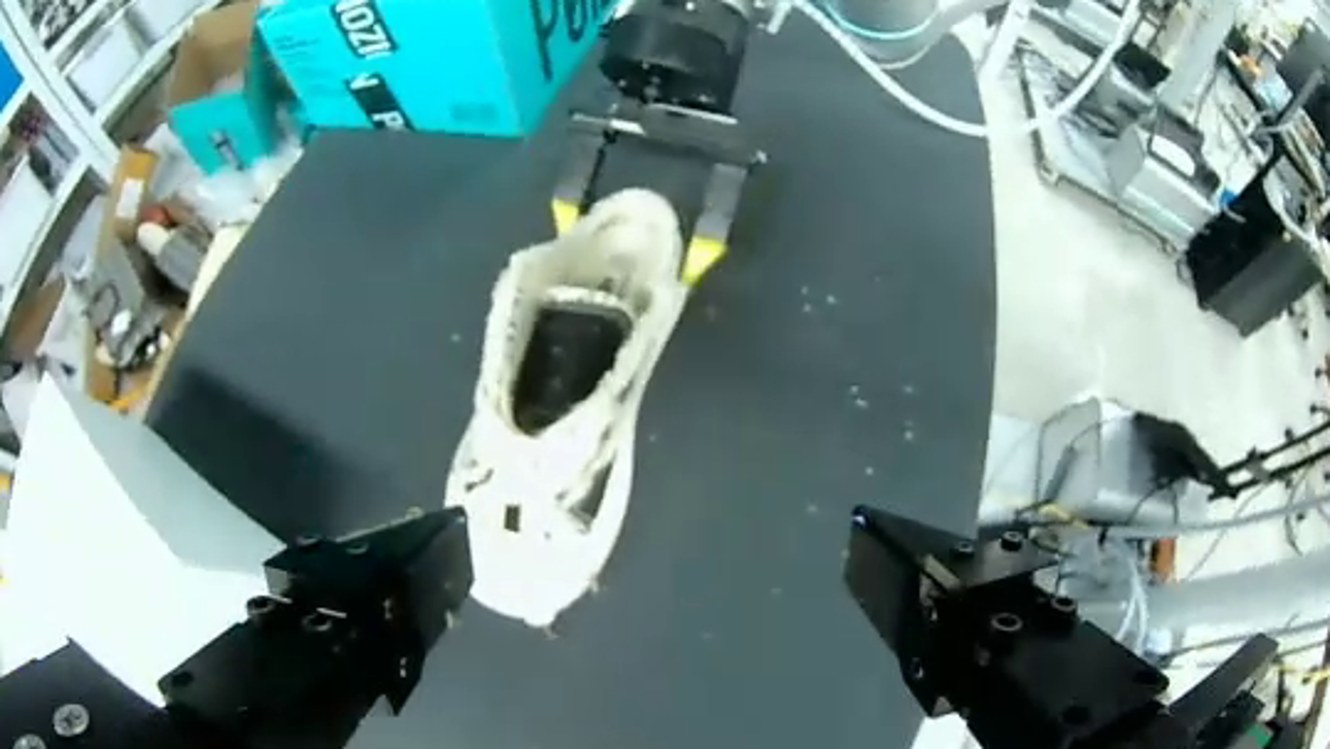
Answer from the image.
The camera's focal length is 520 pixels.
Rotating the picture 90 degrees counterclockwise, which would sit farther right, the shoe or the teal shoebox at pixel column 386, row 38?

the shoe

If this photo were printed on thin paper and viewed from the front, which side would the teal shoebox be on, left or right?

left

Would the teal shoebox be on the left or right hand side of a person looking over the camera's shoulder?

left

